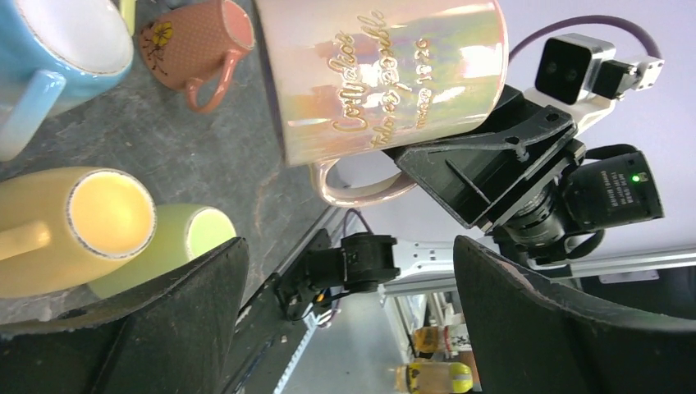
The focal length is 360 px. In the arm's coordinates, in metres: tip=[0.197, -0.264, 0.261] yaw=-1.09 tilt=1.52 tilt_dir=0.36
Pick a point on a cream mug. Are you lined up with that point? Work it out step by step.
Cream mug: at (390, 67)
Going straight down, the gripper lands at: (18, 312)
Offset right in the image ~ -0.028 m (measured parallel to the ground, though from here the point appears right of the landing spot)
Offset up in the image ~ 0.062 m
Image right, in the arm's axes = (cos(yaw), sin(yaw)) = (cos(-1.09), sin(-1.09)) = (0.462, -0.887)
Image up, in the arm's axes = (-sin(yaw), cos(yaw)) = (0.887, 0.462)
Move = offset right * image right + offset up * image up = -0.028 * (0.462, -0.887) + 0.062 * (0.887, 0.462) = (0.042, 0.053) m
Goal = tip + move = (0.197, -0.264) + (0.042, 0.053) = (0.239, -0.211) m
Length of the move = sqrt(0.042**2 + 0.053**2) = 0.068 m
Lined up (within 0.02 m)? 0.068 >= 0.02, so no
